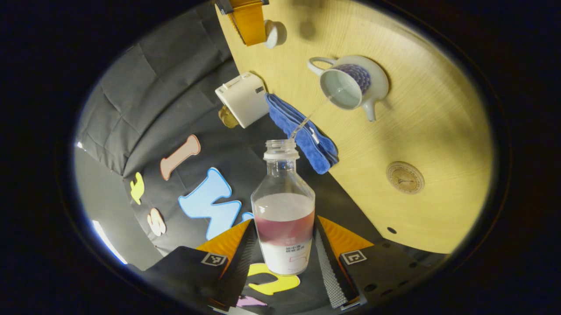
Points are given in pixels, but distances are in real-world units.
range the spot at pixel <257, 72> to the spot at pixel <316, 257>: 34.6 inches
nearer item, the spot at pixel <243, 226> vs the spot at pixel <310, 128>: The spot at pixel <243, 226>
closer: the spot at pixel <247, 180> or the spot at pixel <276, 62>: The spot at pixel <276, 62>
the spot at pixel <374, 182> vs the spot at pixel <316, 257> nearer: The spot at pixel <374, 182>
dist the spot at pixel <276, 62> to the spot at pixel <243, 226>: 15.6 inches
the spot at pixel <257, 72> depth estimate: 16.2 inches
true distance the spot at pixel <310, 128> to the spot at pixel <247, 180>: 13.2 inches
